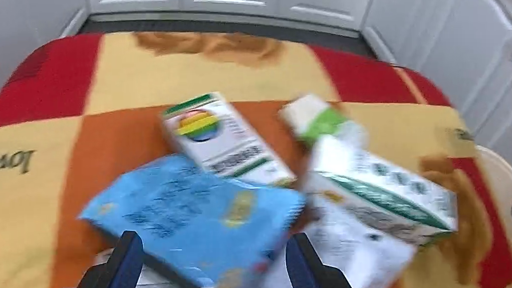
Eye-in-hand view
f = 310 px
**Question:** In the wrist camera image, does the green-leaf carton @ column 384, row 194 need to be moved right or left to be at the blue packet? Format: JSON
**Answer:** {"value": "left"}

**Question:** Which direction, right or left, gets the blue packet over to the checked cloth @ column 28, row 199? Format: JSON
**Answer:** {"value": "left"}

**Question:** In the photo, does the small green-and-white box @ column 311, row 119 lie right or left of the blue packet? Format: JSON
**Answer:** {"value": "right"}

